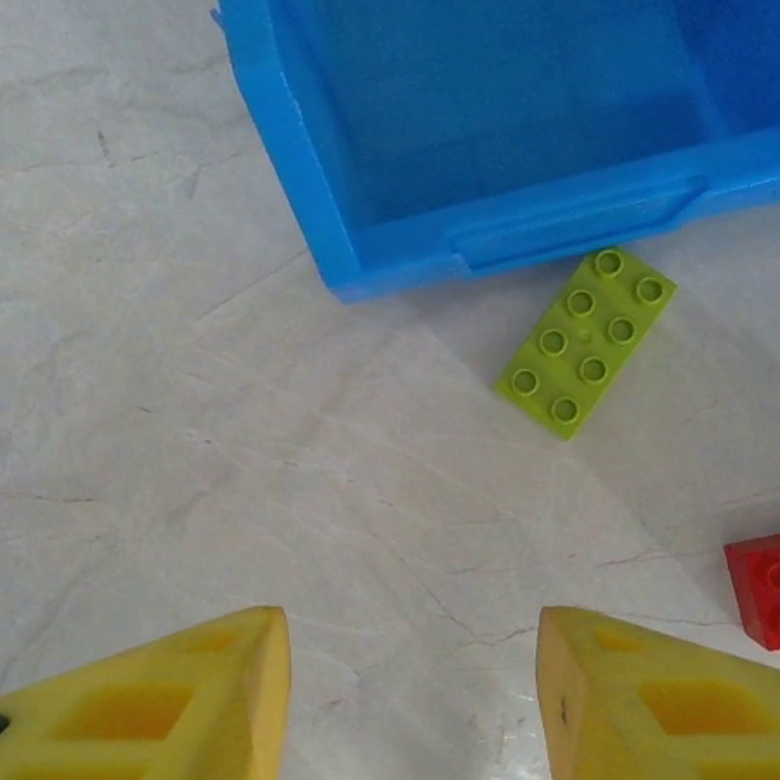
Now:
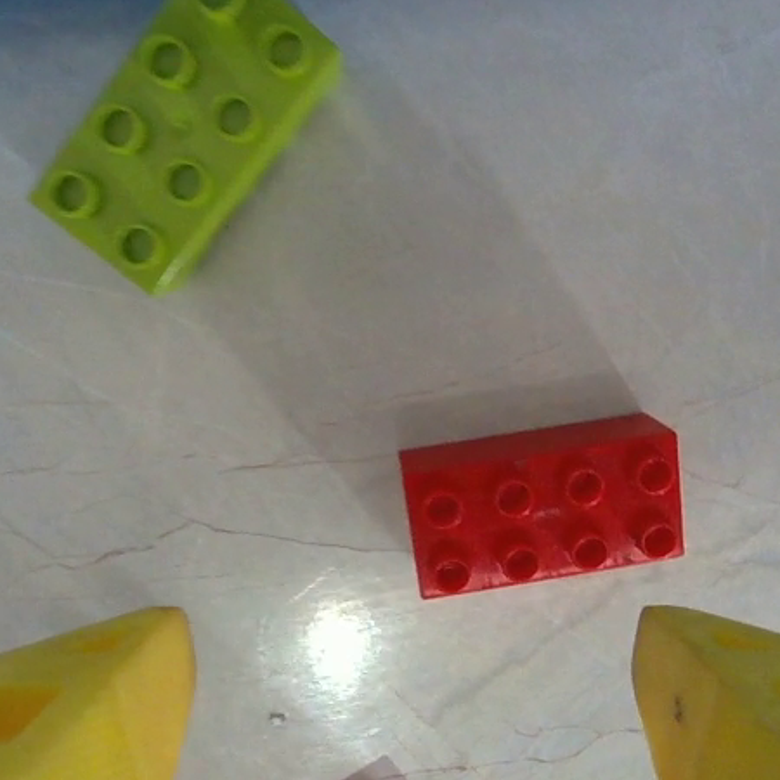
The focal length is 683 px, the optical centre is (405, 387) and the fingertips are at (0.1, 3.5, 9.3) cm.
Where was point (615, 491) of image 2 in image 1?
out of view
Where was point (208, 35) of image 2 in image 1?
[601, 287]
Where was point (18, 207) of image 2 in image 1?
[465, 395]
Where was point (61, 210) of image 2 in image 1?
[518, 391]
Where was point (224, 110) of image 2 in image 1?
[614, 326]
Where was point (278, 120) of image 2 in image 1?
[647, 329]
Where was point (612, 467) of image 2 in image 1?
out of view
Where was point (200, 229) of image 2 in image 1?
[599, 397]
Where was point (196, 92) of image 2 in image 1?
[596, 318]
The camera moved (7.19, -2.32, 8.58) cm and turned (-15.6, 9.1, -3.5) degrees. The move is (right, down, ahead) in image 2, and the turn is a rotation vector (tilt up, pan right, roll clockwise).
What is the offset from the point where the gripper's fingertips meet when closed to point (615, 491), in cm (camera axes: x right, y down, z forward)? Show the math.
Same point in image 1: out of view, so can't triangulate
Depth by eye ≈ 15.6 cm
Right of the camera = (x - centre x) · depth / focal length = (615 - 405) · 15.6 / 683 = 4.8 cm
Down from the camera = (y - centre y) · depth / focal length = (491 - 387) · 15.6 / 683 = 2.4 cm
From the fingertips = (right, down, depth) - fingertips = (4.8, 2.4, 15.6) - (0.1, 3.5, 9.3) = (4.7, -1.1, 6.3) cm
Is that point where the fingertips would close? no
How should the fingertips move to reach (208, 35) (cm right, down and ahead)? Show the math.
Same point in image 1: (601, 287)
Lens distortion: small
Corrected for the turn = (601, 287) rotated by (15.6, -9.1, 3.5) degrees = (510, 101)
Parallax in x = 510 - 208 = 302 px
Pixels from centre = 510 - 405 = 105 px
Depth = (focal length · move right - pixels from centre · move ahead) / parallax = (683 · 7.19 - 105 · 8.58) / 302 = (4910.77 - 900.9) / 302 = 4009.87 / 302 = 13.3 cm
Right of the camera = (x - centre x) · depth / focal length = (208 - 405) · 13.3 / 683 = -3.8 cm
Down from the camera = (y - centre y) · depth / focal length = (35 - 387) · 13.3 / 683 = -6.9 cm
From the fingertips = (right, down, depth) - fingertips = (-3.8, -6.9, 13.3) - (0.1, 3.5, 9.3) = (-3.9, -10.4, 4.0) cm
Is that point where the fingertips would close? no
